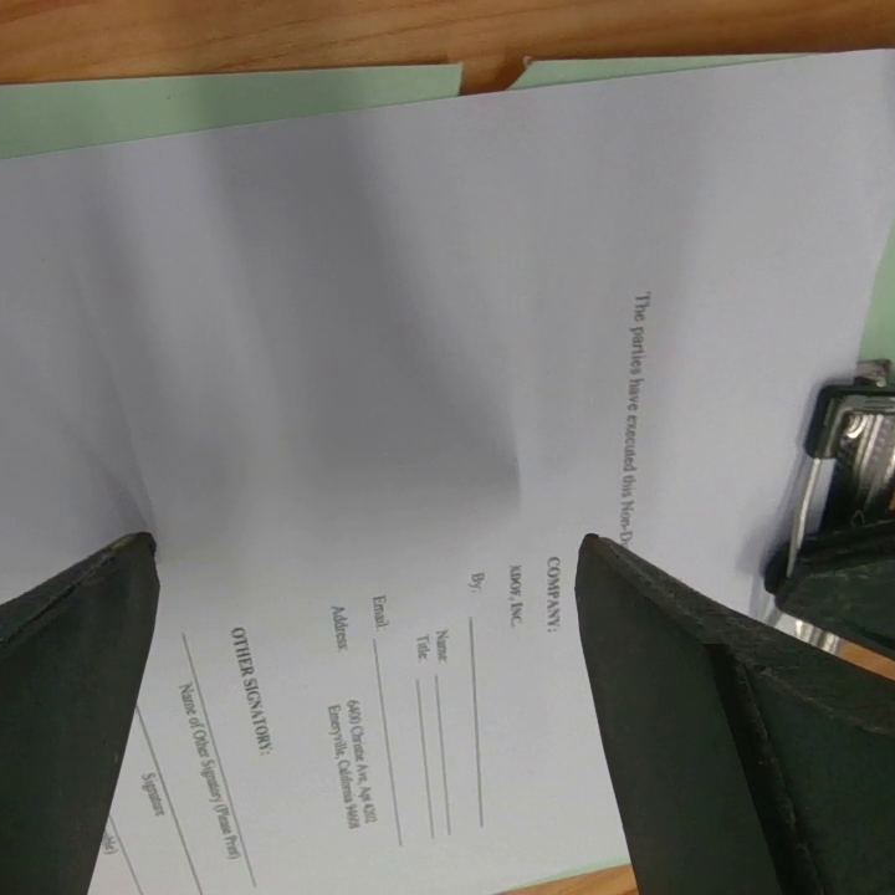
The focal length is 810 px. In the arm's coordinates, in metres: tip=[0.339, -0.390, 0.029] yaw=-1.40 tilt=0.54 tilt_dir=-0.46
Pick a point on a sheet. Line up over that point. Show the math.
Sheet: pixel (377, 346)
Going straight down, the gripper lands at: (340, 517)
Offset right in the image: about 0.007 m
Offset up in the image: about 0.036 m
Image right, in the arm's axes = (cos(yaw), sin(yaw)) = (cos(-1.40), sin(-1.40)) = (0.170, -0.985)
Image up, in the arm's axes = (-sin(yaw), cos(yaw)) = (0.985, 0.170)
Move = offset right * image right + offset up * image up = 0.007 * (0.170, -0.985) + 0.036 * (0.985, 0.170) = (0.037, -0.001) m
Goal = tip + move = (0.339, -0.390) + (0.037, -0.001) = (0.376, -0.391) m
Distance to move = sqrt(0.037^2 + (-0.001)^2) = 0.037 m
Lined up before the move (within 0.02 m)? 0.037 >= 0.02, so no
